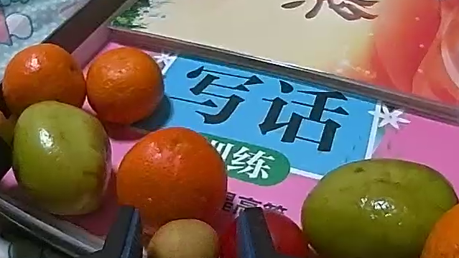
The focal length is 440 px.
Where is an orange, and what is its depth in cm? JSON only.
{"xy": [123, 78], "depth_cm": 19.7}
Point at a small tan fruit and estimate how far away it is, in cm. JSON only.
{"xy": [184, 247], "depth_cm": 13.1}
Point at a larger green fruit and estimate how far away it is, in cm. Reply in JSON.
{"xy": [371, 215], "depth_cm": 12.2}
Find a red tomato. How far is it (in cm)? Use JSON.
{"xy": [287, 237], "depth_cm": 13.2}
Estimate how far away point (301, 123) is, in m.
0.20
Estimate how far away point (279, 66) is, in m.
0.22
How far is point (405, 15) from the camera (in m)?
0.24
